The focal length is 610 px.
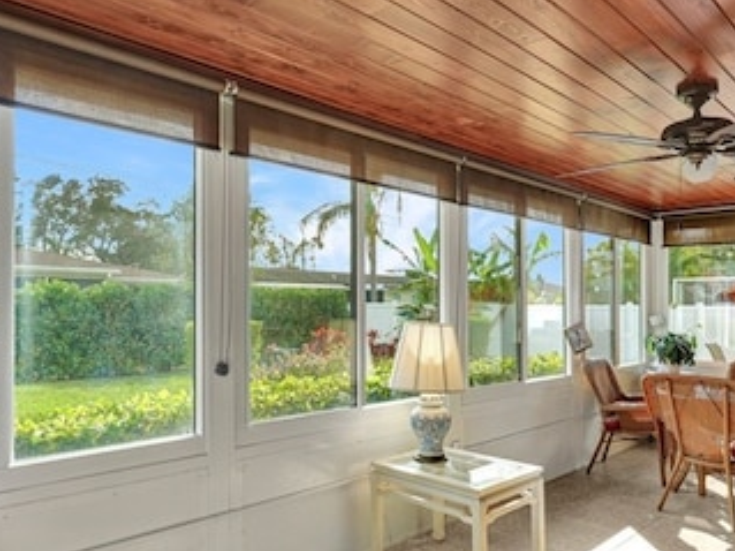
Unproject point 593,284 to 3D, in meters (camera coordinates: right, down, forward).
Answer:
(2.02, 0.09, 5.39)

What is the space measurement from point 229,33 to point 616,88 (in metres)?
1.68

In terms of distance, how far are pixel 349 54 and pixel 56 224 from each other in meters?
1.29

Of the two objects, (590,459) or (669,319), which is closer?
(590,459)

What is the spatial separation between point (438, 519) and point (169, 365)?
71.7 inches

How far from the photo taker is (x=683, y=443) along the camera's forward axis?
378cm

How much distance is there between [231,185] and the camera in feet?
9.10

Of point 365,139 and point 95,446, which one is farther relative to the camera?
point 365,139

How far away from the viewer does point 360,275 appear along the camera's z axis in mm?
3392

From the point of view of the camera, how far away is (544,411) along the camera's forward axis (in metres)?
4.57

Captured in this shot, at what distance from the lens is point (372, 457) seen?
3.28 meters

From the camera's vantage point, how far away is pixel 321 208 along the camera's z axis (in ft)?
10.6

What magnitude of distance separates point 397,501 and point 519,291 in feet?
6.08

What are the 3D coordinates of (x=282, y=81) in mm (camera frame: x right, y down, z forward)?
(-371, -850, 2775)

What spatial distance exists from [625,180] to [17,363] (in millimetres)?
4216

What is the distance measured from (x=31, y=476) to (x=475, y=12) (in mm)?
2216

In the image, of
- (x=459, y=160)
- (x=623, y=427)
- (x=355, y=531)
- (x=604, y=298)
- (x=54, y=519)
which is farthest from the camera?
(x=604, y=298)

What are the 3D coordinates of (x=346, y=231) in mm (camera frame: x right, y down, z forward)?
(-106, -231, 3343)

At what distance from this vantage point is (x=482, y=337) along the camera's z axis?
163 inches

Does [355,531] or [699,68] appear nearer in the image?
[699,68]

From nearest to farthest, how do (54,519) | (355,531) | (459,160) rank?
1. (54,519)
2. (355,531)
3. (459,160)

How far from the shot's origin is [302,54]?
2.47 m

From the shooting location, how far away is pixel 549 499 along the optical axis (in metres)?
4.18
